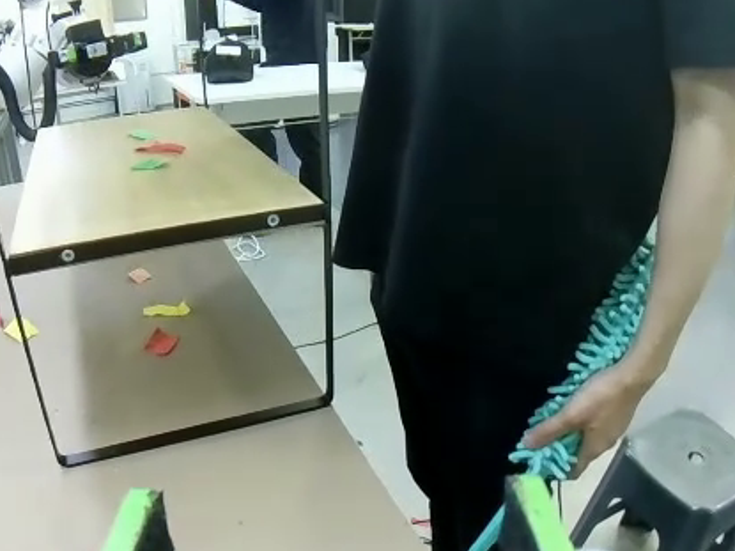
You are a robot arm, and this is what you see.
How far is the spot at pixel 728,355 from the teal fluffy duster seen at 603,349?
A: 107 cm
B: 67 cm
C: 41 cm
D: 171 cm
D
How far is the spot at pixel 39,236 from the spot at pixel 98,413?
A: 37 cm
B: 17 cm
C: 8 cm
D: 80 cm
B
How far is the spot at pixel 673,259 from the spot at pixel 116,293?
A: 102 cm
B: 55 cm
B
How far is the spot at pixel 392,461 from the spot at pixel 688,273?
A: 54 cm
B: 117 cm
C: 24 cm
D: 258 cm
B
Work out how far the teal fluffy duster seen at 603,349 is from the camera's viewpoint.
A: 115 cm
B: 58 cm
B
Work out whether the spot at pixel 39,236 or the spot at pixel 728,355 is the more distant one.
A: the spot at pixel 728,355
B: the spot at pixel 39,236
A
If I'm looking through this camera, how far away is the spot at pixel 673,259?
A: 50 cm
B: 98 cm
A
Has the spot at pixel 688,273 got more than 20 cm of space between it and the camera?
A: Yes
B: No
A
